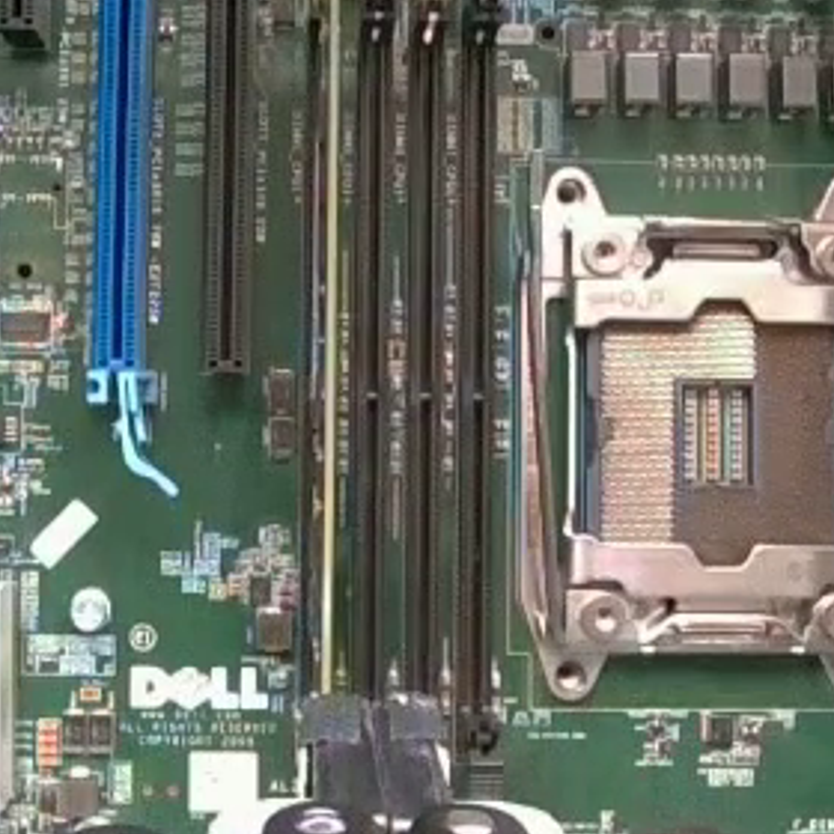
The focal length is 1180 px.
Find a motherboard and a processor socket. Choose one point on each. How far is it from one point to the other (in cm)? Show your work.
Motherboard: pixel (335, 162), depth ~ 22.8 cm
Processor socket: pixel (713, 361), depth ~ 22.9 cm
Offset across the image ~ 8.4 cm
Depth offset = 22.9 - 22.8 = 0.1 cm
Distance = sqrt(offset across the image**2 + depth offset**2) = sqrt(8.4**2 + 0.1**2) = 8.4 cm
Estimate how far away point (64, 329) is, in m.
0.230
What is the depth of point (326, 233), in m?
0.230
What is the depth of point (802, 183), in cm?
23.4
